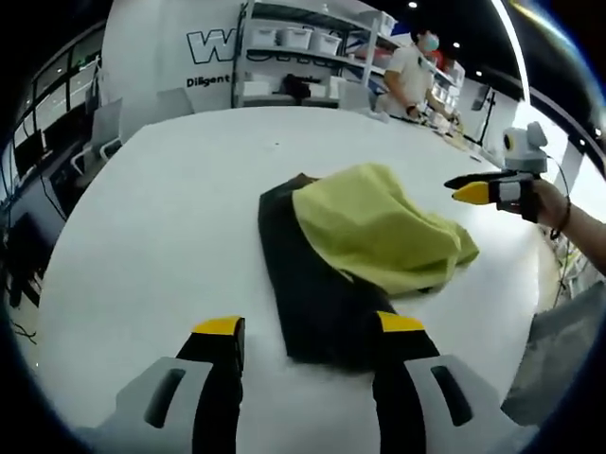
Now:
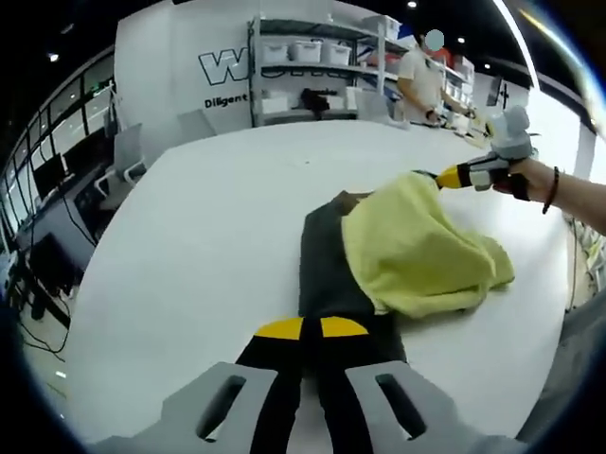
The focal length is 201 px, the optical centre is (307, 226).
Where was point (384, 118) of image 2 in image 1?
[365, 110]
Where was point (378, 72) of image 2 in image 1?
[365, 65]
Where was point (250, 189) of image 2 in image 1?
[218, 168]
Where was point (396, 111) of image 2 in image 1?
[378, 104]
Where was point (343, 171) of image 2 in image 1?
[313, 156]
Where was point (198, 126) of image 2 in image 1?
[177, 104]
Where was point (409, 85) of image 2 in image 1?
[397, 79]
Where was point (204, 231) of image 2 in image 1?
[169, 207]
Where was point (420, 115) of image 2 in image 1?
[401, 110]
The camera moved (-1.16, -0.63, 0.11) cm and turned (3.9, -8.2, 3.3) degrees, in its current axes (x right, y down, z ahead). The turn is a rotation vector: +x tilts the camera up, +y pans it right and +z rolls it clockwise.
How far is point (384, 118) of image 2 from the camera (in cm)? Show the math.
Match in image 1: (365, 110)
Lens distortion: too large to triangulate
Depth by eye ≈ 100.5 cm
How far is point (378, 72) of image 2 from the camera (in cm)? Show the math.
Match in image 1: (365, 65)
Lens distortion: too large to triangulate
Depth by eye ≈ 179.3 cm
